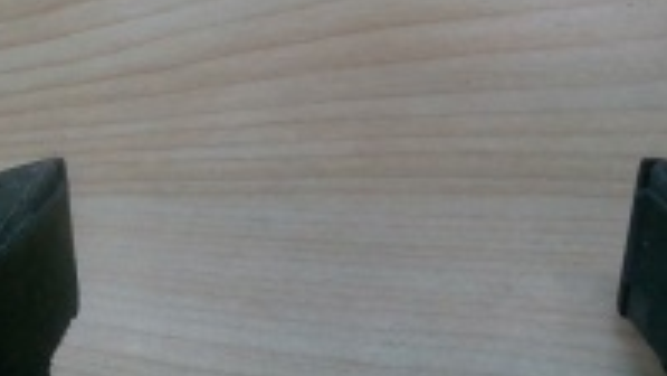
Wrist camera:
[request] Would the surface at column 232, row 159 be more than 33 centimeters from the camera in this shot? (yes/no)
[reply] No
